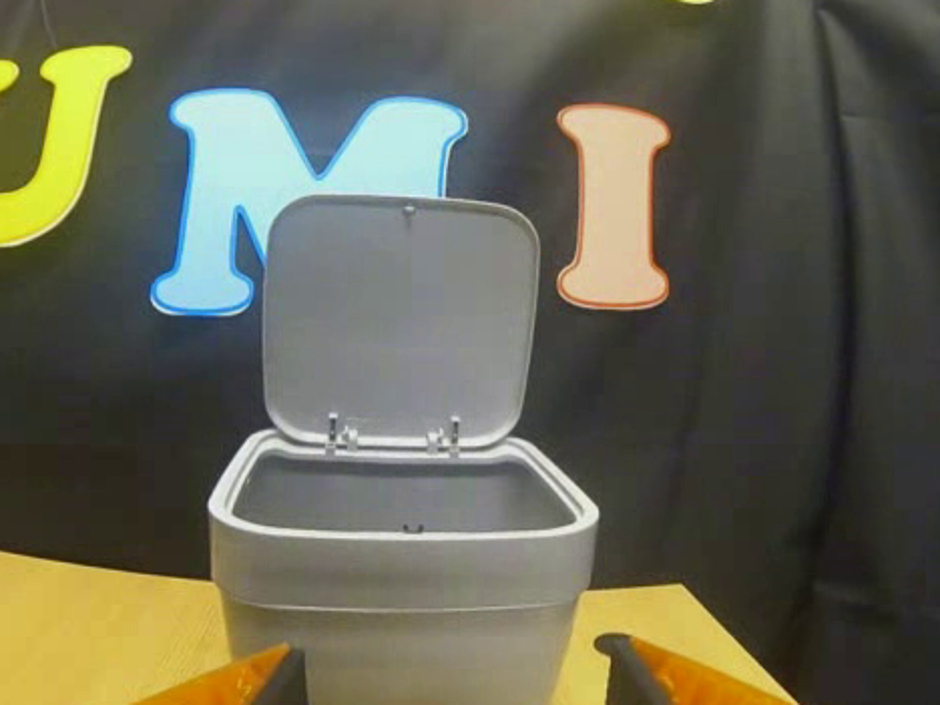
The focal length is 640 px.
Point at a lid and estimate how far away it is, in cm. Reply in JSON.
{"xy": [400, 276], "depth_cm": 43.4}
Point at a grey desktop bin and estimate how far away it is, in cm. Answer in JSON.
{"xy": [444, 597], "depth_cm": 27.7}
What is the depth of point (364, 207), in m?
0.412
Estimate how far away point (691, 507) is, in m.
0.853
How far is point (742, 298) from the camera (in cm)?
83.0
